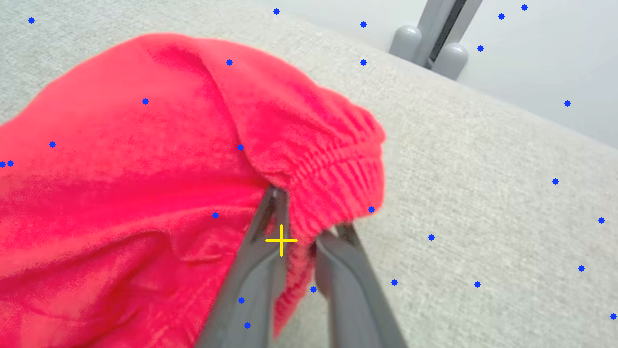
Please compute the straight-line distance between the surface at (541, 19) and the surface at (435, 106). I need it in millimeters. The distance is about 318 millimetres.
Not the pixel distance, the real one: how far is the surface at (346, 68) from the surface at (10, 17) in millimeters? About 221 millimetres apart.
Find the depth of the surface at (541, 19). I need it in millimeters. Roughly 427 millimetres.
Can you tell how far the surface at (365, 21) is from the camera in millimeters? About 531 millimetres.
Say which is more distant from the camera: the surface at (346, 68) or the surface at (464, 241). I think the surface at (346, 68).
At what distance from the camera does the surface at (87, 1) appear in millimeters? Depth: 241 millimetres.
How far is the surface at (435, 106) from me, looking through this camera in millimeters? Approximately 232 millimetres.
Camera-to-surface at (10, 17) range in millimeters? I'd estimate 217 millimetres.
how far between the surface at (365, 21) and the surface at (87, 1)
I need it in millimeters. Close to 393 millimetres.
